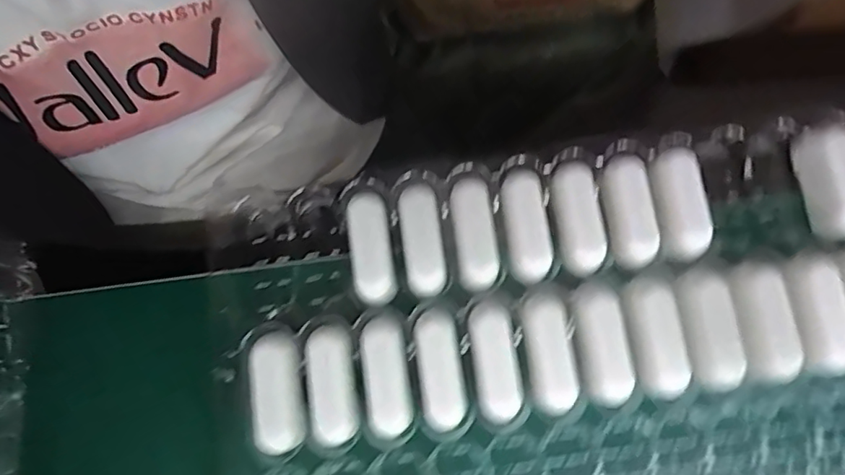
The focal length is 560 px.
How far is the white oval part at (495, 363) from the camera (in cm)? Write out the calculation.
Edges: (485, 301), (505, 424)
Real span ≈ 7.0 cm
Apparent span = √((505 - 485)² + (424 - 301)²) = 125 px
Depth = focal length × real span / apparent span = 560 × 7.0 / 125 = 31.4 cm
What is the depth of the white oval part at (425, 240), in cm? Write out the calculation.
Edges: (414, 184), (429, 296)
Real span ≈ 6.6 cm
Apparent span = √((429 - 414)² + (296 - 184)²) = 113 px
Depth = focal length × real span / apparent span = 560 × 6.6 / 113 = 32.7 cm
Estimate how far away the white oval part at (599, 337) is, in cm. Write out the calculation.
Edges: (589, 283), (615, 407)
Real span ≈ 7.2 cm
Apparent span = √((615 - 589)² + (407 - 283)²) = 127 px
Depth = focal length × real span / apparent span = 560 × 7.2 / 127 = 31.7 cm
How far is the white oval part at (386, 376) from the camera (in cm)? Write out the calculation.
Edges: (378, 315), (392, 439)
Real span ≈ 7.1 cm
Apparent span = √((392 - 378)² + (439 - 315)²) = 125 px
Depth = focal length × real span / apparent span = 560 × 7.1 / 125 = 31.8 cm
